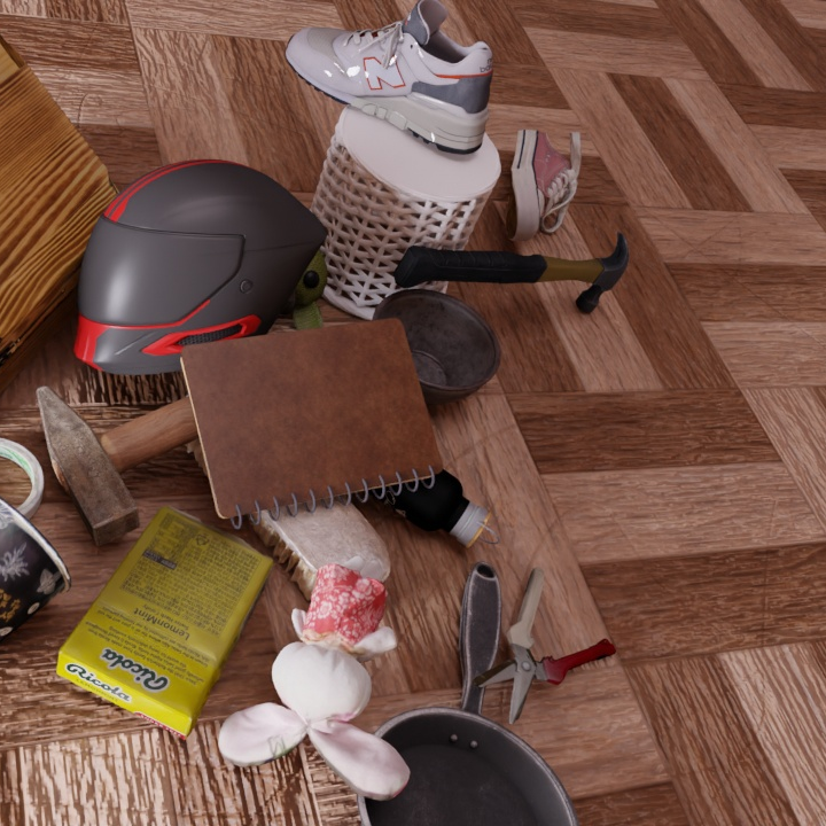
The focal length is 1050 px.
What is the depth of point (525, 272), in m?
1.19
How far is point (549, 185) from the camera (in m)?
1.34
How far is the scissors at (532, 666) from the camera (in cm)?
96.0
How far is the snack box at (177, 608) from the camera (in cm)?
89.3
